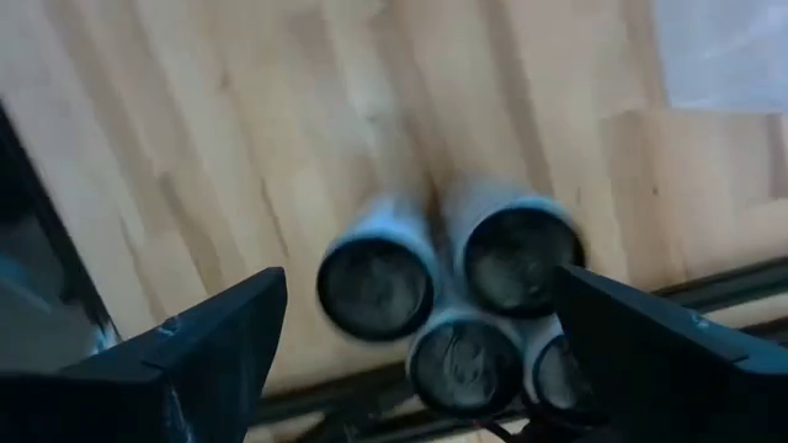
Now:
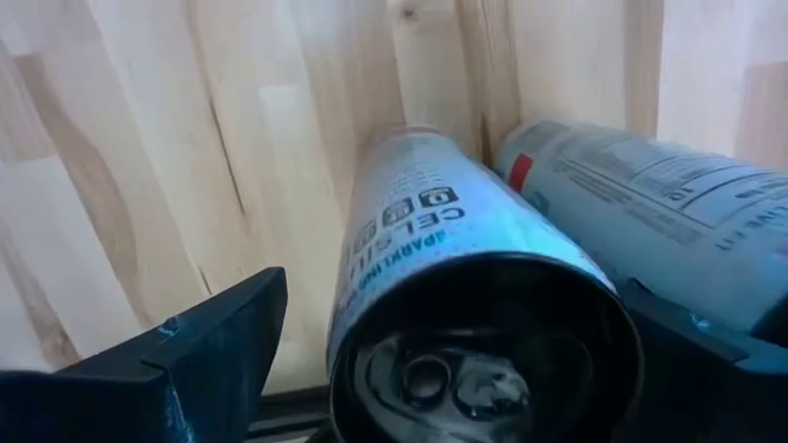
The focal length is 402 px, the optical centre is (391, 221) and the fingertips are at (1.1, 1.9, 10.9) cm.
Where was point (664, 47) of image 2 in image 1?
[537, 114]
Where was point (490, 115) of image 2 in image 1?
[432, 171]
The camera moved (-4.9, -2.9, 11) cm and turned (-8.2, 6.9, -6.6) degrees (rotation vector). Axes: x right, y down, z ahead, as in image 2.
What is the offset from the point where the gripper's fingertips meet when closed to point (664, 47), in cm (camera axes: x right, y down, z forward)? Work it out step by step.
Same point in image 1: (537, 114)
Lens distortion: small
Corrected for the turn = (537, 114) rotated by (8.2, -6.9, 6.6) degrees = (504, 70)
Disparity in x = 504 - 664 = -160 px
Pixels from centre = 504 - 391 = 113 px
Depth = (focal length × move right - pixels from centre × move ahead) / disparity = (402 × (-4.9) - 113 × 11) / (-160) = (-1969.8 - 1243) / (-160) = -3212.8 / (-160) = 20.1 cm
Right of the camera ≈ 13.9 cm
Down from the camera ≈ -8.8 cm
Offset = (right, down, depth) - fingertips = (13.9, -8.8, 20.1) - (1.1, 1.9, 10.9) = (12.8, -10.7, 9.2) cm
If I closed now, would that point be between the fingertips? no
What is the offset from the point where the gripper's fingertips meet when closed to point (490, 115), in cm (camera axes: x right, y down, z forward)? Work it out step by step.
Same point in image 1: (432, 171)
Lens distortion: small
Corrected for the turn = (432, 171) rotated by (8.2, -6.9, 6.6) degrees = (393, 114)
Disparity in x = 393 - 490 = -97 px
Pixels from centre = 393 - 391 = 2 px
Depth = (focal length × move right - pixels from centre × move ahead) / disparity = (402 × (-4.9) - 2 × 11) / (-97) = (-1969.8 - 22) / (-97) = -1991.8 / (-97) = 20.5 cm
Right of the camera = (x - centre x) × depth / focal length = (490 - 391) × 20.5 / 402 = 5.0 cm
Down from the camera = (y - centre y) × depth / focal length = (115 - 221) × 20.5 / 402 = -5.4 cm
Offset = (right, down, depth) - fingertips = (5.0, -5.4, 20.5) - (1.1, 1.9, 10.9) = (3.9, -7.3, 9.6) cm
If I closed now, would that point be between the fingertips? no
